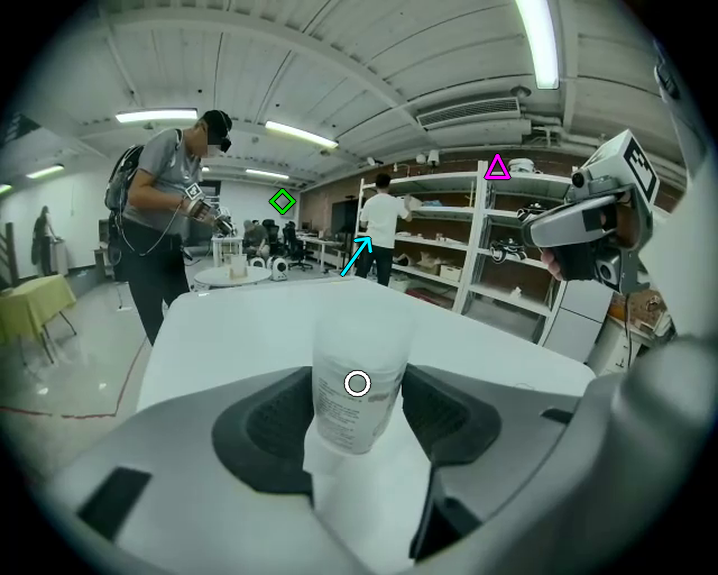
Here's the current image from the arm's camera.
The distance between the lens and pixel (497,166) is 1.82 m.
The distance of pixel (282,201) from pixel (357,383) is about 6.85 m.
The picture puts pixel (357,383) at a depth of 0.06 m.
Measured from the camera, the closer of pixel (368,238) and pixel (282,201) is pixel (368,238).
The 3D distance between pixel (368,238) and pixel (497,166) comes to 2.28 m.
